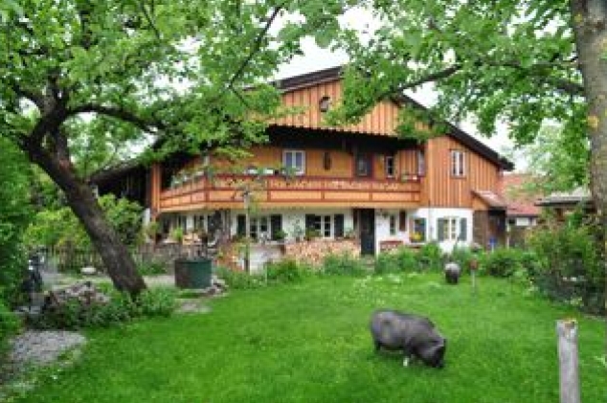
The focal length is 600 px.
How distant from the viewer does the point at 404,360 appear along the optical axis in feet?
31.8

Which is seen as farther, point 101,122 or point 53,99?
point 101,122

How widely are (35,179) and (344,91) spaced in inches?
1101

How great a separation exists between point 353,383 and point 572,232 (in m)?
10.5

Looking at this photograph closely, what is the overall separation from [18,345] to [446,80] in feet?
29.9

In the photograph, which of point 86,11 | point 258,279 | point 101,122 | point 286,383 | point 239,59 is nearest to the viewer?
point 239,59

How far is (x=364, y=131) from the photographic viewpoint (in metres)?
31.2

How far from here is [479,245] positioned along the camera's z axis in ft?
112

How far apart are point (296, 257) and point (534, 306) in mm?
11569

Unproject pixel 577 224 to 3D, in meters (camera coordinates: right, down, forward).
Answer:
(7.77, 0.65, 17.02)

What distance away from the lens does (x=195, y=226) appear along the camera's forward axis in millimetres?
32163

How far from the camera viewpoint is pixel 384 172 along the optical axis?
34339 mm

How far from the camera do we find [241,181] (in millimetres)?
26584

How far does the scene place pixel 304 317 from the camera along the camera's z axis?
14.2 meters

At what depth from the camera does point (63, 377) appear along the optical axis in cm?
926

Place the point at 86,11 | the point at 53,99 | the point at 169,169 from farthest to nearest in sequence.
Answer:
the point at 169,169 → the point at 53,99 → the point at 86,11

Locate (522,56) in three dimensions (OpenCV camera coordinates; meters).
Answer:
(1.76, -1.16, 4.82)

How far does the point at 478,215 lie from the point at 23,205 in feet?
101

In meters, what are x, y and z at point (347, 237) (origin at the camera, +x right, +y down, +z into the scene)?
(2.17, 1.81, 29.90)

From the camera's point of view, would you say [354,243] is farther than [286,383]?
Yes

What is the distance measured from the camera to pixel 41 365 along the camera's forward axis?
393 inches

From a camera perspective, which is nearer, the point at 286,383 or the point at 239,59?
the point at 239,59

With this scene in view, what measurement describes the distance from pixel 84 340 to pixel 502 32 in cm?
1015
